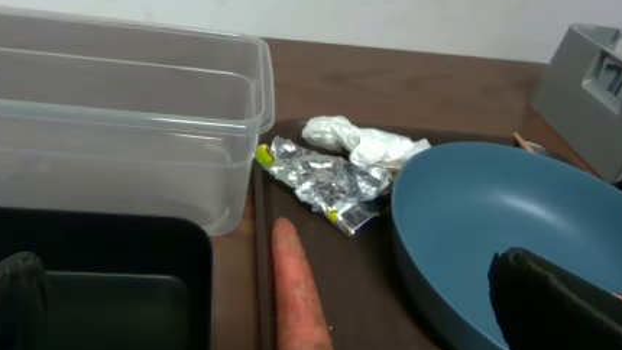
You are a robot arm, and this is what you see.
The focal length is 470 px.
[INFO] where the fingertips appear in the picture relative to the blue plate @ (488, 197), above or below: below
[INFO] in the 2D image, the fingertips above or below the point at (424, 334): above
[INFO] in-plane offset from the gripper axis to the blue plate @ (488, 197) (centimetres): right 17 / down 15
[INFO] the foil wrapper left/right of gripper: right
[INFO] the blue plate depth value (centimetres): 37
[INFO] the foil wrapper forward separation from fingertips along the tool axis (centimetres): 22
